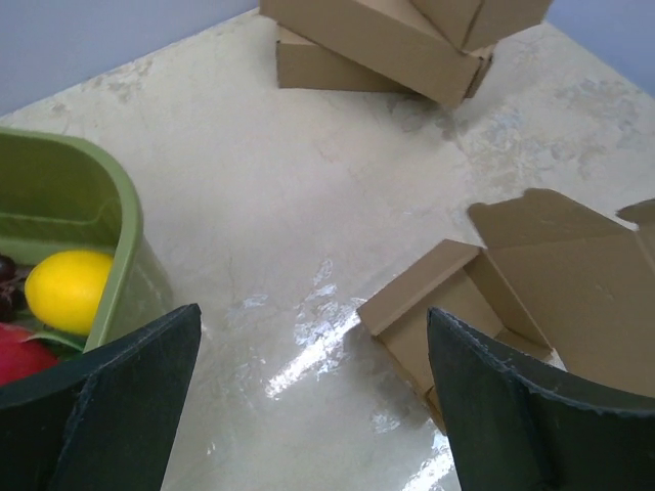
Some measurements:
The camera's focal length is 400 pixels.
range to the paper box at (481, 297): 36 cm
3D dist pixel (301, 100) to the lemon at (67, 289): 34 cm
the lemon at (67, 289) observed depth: 29 cm
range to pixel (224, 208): 43 cm
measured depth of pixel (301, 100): 50 cm
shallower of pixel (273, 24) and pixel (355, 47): pixel (355, 47)
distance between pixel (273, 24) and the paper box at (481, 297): 46 cm
